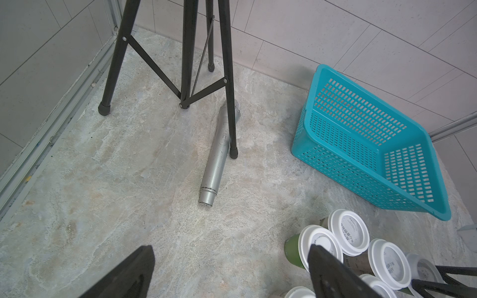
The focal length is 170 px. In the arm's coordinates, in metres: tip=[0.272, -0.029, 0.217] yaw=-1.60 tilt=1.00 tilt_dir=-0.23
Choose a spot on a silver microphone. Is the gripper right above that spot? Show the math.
Silver microphone: pixel (219, 150)
Where the gripper would land: (194, 252)
Offset right in the image ≈ 0.026 m
Offset up in the image ≈ 0.162 m
Image right, in the arm's axes = (cos(yaw), sin(yaw)) = (cos(-1.60), sin(-1.60)) = (-0.029, -1.000)
Image up, in the arm's axes = (-sin(yaw), cos(yaw)) = (1.000, -0.029)
Move = offset right * image right + offset up * image up = 0.026 * (-0.029, -1.000) + 0.162 * (1.000, -0.029) = (0.161, -0.031) m
Goal = tip + move = (0.272, -0.029) + (0.161, -0.031) = (0.433, -0.060) m
Length of the move = sqrt(0.161^2 + (-0.031)^2) = 0.164 m
Lined up (within 0.02 m)? 0.164 >= 0.02, so no
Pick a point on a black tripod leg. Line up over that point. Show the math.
Black tripod leg: pixel (105, 106)
Where the gripper would land: (194, 252)
Offset right in the image ≈ -0.187 m
Offset up in the image ≈ 0.220 m
Image right, in the arm's axes = (cos(yaw), sin(yaw)) = (cos(-1.60), sin(-1.60)) = (-0.029, -1.000)
Image up, in the arm's axes = (-sin(yaw), cos(yaw)) = (1.000, -0.029)
Move = offset right * image right + offset up * image up = -0.187 * (-0.029, -1.000) + 0.220 * (1.000, -0.029) = (0.225, 0.181) m
Goal = tip + move = (0.272, -0.029) + (0.225, 0.181) = (0.497, 0.152) m
Length of the move = sqrt(0.225^2 + 0.181^2) = 0.289 m
Lined up to begin with (within 0.02 m)? 0.289 >= 0.02, so no
